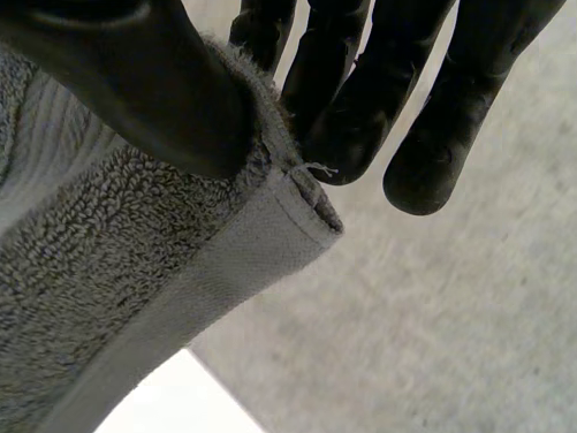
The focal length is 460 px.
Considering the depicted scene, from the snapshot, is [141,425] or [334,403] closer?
[141,425]

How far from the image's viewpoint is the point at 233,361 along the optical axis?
760 mm

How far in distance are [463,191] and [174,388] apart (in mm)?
513

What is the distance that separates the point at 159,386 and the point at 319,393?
0.833 feet

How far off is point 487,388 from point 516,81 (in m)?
0.444

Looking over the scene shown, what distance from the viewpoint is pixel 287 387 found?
29.26 inches

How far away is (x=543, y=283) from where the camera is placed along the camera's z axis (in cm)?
64.6

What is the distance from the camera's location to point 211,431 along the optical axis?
0.654 metres

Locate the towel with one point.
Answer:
(85,278)

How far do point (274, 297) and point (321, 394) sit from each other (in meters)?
0.173

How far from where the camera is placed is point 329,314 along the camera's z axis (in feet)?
2.359

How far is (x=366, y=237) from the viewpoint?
69.8 centimetres

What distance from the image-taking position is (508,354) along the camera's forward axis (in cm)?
66.4

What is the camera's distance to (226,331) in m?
0.759

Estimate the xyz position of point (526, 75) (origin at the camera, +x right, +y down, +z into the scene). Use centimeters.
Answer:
(32.7, -19.4, 62.6)

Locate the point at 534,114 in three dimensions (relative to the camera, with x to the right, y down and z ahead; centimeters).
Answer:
(33.9, -14.0, 62.9)

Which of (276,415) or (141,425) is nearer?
(141,425)
